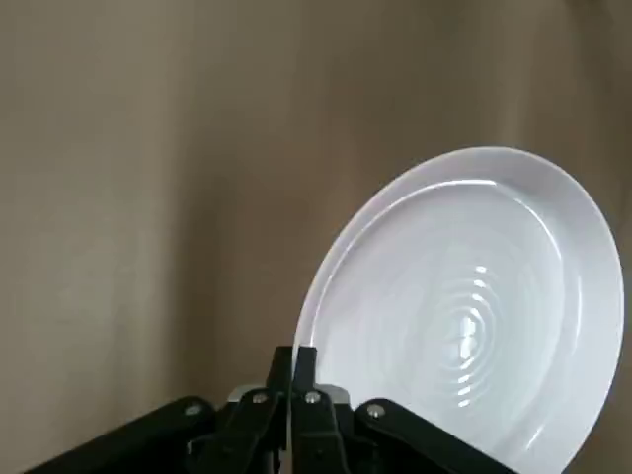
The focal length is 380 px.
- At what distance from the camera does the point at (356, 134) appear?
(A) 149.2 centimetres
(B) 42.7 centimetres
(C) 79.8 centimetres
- B
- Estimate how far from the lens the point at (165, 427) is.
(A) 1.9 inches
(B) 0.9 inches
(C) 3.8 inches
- C
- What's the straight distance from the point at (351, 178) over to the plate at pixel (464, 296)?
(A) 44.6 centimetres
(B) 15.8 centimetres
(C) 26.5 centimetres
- C
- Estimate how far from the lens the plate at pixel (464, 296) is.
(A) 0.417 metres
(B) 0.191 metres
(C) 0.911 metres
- B
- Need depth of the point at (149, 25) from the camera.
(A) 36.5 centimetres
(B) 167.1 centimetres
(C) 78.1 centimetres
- A
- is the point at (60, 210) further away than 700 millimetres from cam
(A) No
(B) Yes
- A
